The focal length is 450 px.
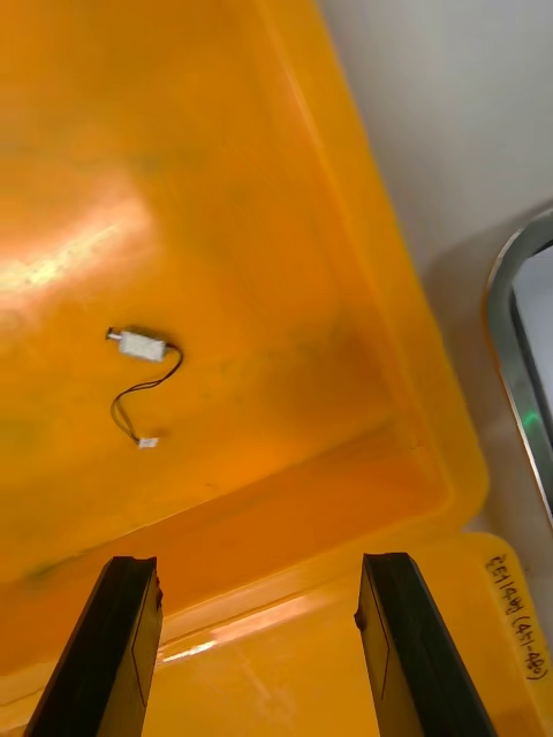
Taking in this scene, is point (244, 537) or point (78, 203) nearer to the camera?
point (78, 203)

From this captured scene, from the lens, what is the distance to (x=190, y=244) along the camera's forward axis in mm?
210

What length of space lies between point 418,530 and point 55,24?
25.4 cm

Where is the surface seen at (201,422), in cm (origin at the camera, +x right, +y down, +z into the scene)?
(-3.4, 3.4, 24.1)

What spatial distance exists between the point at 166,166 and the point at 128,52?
0.045 metres

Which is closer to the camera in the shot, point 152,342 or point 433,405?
point 433,405

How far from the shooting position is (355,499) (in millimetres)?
211

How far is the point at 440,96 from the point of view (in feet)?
0.635

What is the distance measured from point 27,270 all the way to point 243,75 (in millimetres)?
130

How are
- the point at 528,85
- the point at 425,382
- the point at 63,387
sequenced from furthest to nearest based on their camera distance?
the point at 63,387
the point at 528,85
the point at 425,382

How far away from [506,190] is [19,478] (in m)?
0.290

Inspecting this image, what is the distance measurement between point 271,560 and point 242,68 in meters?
0.212

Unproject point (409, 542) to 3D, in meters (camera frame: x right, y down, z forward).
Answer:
(0.061, 0.078, 0.190)

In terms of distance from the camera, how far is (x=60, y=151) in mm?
195

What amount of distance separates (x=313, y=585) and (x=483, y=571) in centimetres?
7.4

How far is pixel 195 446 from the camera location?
0.245m

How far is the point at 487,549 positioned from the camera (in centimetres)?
19.2

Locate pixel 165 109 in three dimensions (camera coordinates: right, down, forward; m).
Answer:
(-0.043, -0.105, 0.191)

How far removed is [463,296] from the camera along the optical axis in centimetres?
22.3

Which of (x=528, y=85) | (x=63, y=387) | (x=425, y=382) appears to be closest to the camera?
(x=425, y=382)

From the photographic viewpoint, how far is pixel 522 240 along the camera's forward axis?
186 mm

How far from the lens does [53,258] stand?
21.0 centimetres

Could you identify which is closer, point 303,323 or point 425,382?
point 425,382
